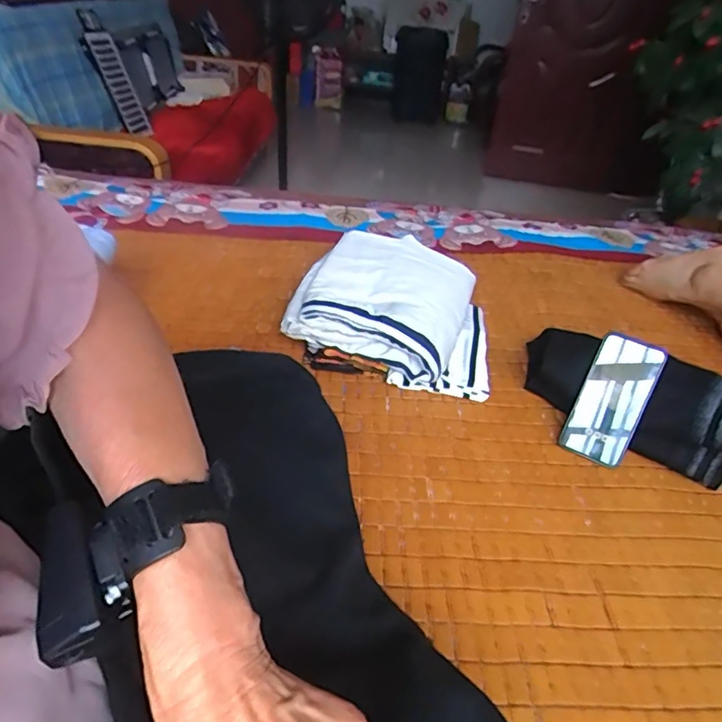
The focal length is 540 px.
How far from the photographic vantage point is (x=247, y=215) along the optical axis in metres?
1.224

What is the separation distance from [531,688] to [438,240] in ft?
2.869

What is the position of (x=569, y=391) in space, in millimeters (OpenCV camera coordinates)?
(267, 39, 695)

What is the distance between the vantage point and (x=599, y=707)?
0.465 metres

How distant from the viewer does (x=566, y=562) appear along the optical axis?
1.913 feet

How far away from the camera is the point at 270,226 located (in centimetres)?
121.3

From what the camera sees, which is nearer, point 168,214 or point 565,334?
point 565,334

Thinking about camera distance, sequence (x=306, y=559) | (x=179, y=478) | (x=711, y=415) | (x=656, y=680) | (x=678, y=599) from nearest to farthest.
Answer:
(x=179, y=478)
(x=306, y=559)
(x=656, y=680)
(x=678, y=599)
(x=711, y=415)

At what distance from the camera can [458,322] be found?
0.817m

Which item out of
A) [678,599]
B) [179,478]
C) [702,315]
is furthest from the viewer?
[702,315]

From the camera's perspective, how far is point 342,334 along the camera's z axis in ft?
2.460

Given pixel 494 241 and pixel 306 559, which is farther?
pixel 494 241

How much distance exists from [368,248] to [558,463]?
1.472ft

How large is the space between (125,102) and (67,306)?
8.429ft

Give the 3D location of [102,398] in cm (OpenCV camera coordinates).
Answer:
(-12.6, 1.8, 26.5)

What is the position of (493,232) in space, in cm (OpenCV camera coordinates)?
(28.7, -27.8, 117.5)

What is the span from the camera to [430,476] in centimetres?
65.4

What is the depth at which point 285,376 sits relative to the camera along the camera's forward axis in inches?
23.69

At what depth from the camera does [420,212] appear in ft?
4.179

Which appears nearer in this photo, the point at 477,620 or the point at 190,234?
the point at 477,620

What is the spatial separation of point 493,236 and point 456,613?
0.848m

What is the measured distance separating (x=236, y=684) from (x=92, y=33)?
106.96 inches

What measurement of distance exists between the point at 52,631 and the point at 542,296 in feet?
3.137
